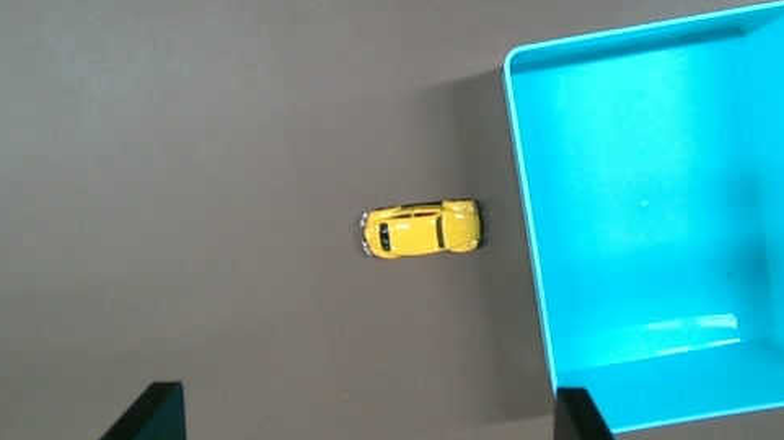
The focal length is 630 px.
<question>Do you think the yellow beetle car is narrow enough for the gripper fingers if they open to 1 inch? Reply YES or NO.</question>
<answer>NO</answer>
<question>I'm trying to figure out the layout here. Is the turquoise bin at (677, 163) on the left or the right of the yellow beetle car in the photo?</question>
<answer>Right</answer>
